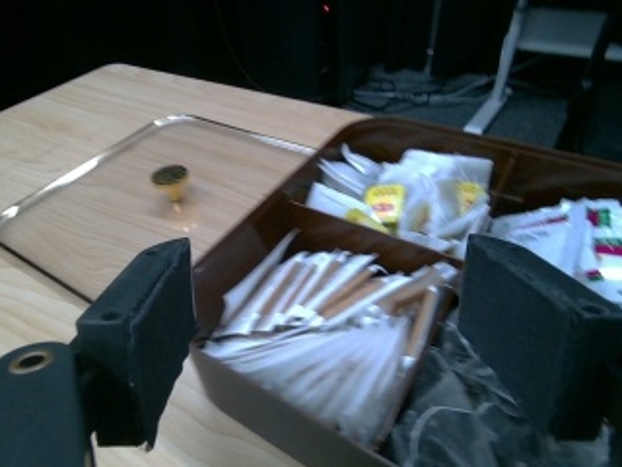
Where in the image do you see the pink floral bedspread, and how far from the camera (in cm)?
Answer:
I can't find the pink floral bedspread in this picture.
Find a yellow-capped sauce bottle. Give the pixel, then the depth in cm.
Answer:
I can't see the yellow-capped sauce bottle here.
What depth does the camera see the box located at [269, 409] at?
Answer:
Approx. 19.4cm
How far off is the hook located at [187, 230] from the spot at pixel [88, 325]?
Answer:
This photo doesn't show any hook.
